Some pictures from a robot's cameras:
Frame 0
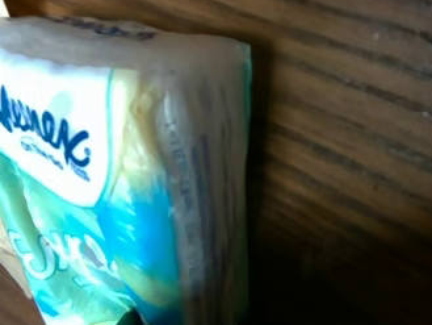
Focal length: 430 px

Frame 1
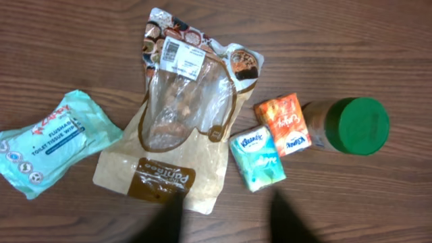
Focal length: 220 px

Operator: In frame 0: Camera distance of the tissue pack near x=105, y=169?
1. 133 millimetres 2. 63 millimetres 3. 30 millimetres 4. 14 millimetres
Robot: 2.
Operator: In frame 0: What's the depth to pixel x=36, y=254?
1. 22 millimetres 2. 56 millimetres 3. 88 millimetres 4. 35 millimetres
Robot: 3.
